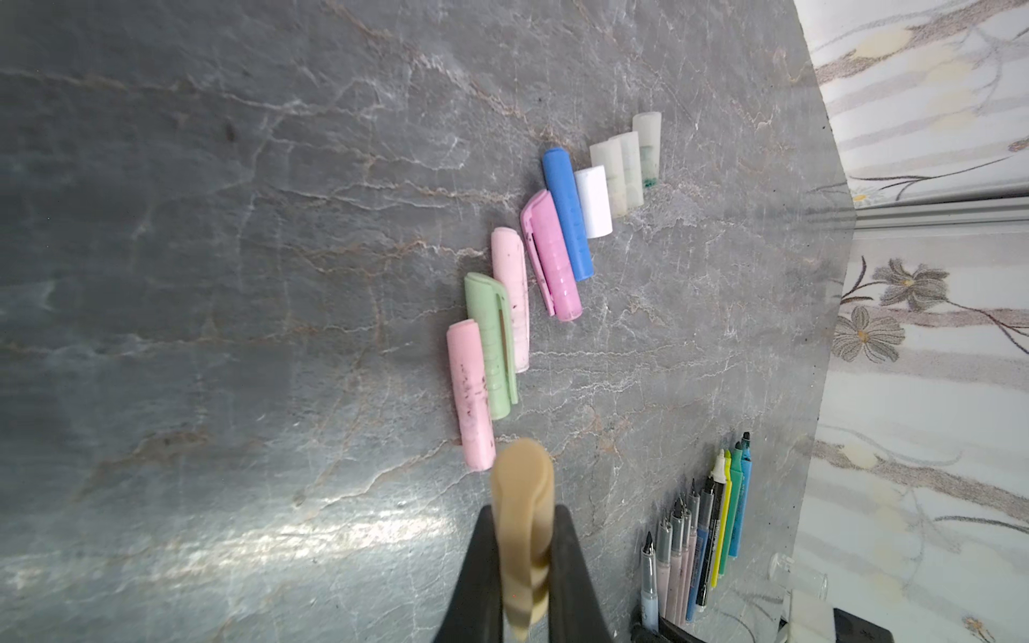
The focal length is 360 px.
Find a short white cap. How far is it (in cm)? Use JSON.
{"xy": [591, 179], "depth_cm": 17.2}
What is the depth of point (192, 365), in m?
0.098
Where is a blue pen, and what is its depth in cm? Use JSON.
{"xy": [559, 175], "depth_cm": 16.2}
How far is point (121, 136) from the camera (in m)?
0.085
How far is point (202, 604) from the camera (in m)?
0.104
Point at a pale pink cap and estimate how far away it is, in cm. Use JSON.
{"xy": [505, 239], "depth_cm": 14.7}
